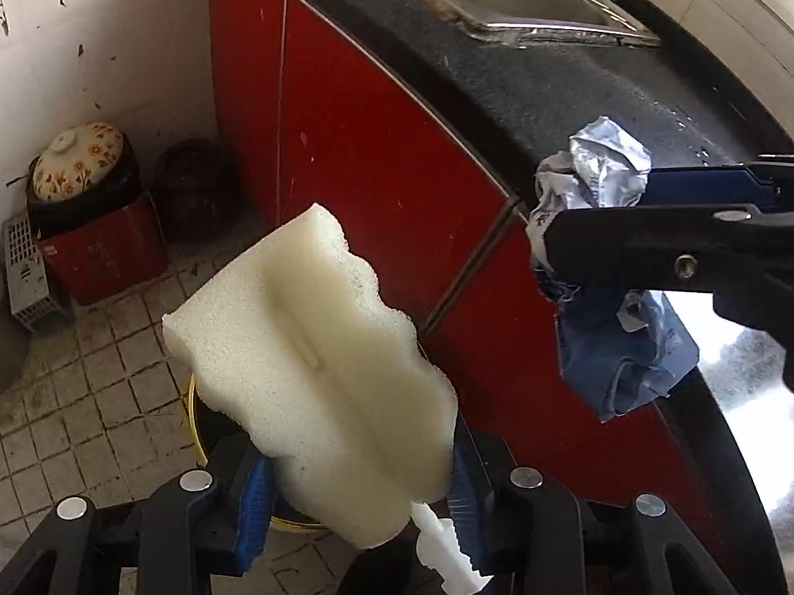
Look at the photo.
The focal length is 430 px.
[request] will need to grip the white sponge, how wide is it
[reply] Around 4.6cm, I'd say.
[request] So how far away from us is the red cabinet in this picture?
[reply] I'd estimate 42.7cm.
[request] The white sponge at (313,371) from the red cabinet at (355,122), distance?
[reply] 38.8cm
